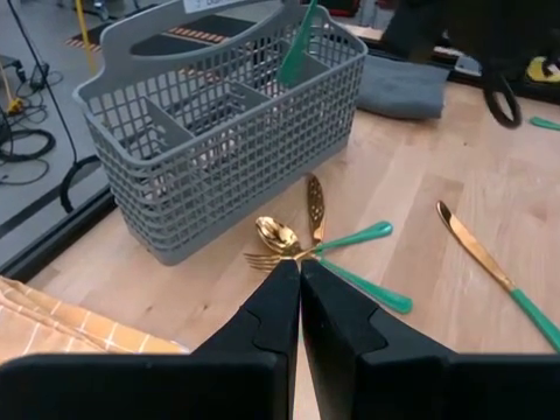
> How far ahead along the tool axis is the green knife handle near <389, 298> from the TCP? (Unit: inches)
8.2 inches.
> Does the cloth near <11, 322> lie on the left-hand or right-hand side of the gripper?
Left.
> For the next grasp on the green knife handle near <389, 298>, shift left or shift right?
Right.
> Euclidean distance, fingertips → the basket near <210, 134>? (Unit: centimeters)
23.6 centimeters.
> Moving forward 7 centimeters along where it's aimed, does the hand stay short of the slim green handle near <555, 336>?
Yes.
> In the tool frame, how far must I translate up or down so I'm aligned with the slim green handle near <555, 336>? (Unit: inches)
Down: 6.1 inches.
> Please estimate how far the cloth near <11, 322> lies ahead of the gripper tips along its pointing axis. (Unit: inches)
5.9 inches.
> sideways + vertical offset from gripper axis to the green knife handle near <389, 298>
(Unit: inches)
Right: 4.1 inches, down: 5.5 inches.
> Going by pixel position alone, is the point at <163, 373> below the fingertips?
Yes.
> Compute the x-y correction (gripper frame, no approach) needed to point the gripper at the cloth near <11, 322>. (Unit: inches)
Left: 8.4 inches, down: 4.9 inches.
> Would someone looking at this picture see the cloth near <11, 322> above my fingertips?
No.
